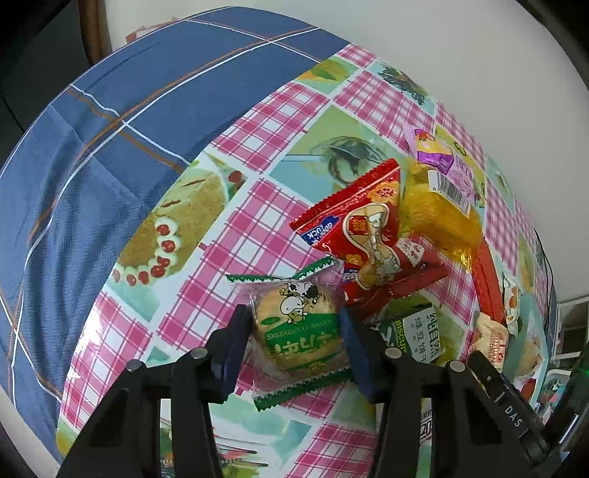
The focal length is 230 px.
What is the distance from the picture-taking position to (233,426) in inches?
4.17

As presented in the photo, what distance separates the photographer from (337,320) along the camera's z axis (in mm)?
110

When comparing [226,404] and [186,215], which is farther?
[186,215]

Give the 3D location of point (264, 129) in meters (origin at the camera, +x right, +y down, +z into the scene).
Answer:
(-0.023, -0.098, 0.160)

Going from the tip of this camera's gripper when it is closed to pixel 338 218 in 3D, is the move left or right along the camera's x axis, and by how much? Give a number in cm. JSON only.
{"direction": "right", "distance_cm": 2.4}

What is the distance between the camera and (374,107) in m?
0.202

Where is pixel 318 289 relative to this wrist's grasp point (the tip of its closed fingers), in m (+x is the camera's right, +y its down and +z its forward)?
(0.013, -0.016, -0.018)

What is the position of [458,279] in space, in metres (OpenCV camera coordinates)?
(0.164, 0.027, 0.181)

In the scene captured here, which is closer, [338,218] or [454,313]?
[338,218]

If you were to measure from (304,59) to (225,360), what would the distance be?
30.8cm

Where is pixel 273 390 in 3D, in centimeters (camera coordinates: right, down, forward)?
(-1.0, 7.2, 10.3)

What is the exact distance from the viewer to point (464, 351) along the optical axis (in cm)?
16.5

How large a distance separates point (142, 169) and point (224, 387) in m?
0.149

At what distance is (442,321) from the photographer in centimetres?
16.3

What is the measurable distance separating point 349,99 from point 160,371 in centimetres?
26.8

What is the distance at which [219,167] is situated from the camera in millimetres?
142

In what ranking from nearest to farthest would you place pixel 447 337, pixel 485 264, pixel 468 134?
pixel 447 337 < pixel 485 264 < pixel 468 134

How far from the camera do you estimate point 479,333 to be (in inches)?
6.69

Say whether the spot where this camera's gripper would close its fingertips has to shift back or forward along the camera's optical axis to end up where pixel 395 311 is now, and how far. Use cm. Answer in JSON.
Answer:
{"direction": "forward", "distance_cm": 2.1}

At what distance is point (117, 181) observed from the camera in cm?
12.0

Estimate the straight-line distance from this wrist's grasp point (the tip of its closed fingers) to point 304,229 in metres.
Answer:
0.050

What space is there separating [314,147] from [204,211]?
0.327 ft

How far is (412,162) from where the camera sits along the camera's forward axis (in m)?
0.164

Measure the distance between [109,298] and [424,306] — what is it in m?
0.209

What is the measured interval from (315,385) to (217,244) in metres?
0.099

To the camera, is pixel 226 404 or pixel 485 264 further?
pixel 485 264

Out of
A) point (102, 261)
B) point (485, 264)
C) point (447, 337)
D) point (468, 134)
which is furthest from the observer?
point (468, 134)
